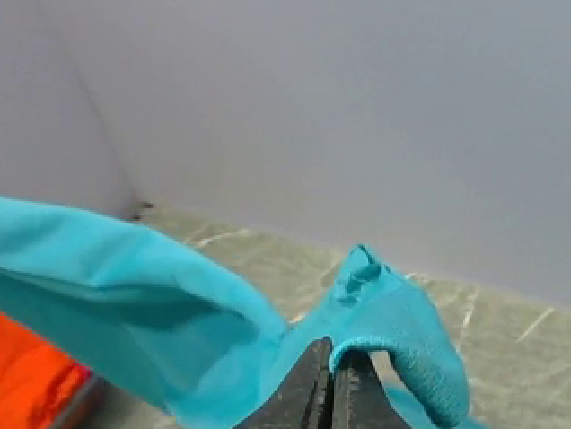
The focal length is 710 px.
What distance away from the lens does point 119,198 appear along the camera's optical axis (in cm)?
114.2

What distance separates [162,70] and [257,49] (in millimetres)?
172

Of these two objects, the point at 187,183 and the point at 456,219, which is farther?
the point at 187,183

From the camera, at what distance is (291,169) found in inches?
35.36

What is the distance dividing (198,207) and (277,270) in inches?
7.70

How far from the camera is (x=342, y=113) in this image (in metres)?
0.784

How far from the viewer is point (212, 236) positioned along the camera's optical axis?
1035 millimetres

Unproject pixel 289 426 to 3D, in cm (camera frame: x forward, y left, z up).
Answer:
(9.5, -0.1, -2.9)

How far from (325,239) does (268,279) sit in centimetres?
9.3

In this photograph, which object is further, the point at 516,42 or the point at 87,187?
the point at 87,187

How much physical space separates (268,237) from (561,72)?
504mm

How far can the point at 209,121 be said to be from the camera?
929 mm

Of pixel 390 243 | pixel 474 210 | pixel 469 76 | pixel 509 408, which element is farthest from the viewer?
pixel 390 243

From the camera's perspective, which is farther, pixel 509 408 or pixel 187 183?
pixel 187 183

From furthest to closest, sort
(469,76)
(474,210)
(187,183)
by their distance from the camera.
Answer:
1. (187,183)
2. (474,210)
3. (469,76)

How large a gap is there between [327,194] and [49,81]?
1.360ft

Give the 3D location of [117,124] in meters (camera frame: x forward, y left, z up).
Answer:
(1.055, 0.238, 0.127)

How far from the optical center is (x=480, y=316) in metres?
0.799

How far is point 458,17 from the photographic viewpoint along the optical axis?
622mm

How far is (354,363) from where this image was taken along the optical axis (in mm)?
125

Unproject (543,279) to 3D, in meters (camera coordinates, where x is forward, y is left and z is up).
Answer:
(0.769, -0.290, -0.072)

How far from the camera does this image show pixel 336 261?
93.0cm

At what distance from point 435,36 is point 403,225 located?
26.4 centimetres
